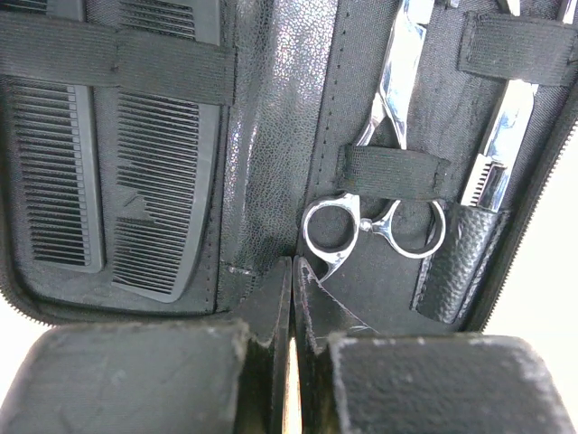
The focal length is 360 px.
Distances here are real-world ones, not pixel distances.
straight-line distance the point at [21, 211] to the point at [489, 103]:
7.2 inches
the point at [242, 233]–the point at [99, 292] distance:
2.7 inches
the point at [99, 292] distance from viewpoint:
6.0 inches
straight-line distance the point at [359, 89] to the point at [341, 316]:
3.1 inches
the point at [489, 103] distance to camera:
4.9 inches
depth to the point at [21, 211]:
5.5 inches
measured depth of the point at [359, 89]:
4.8 inches
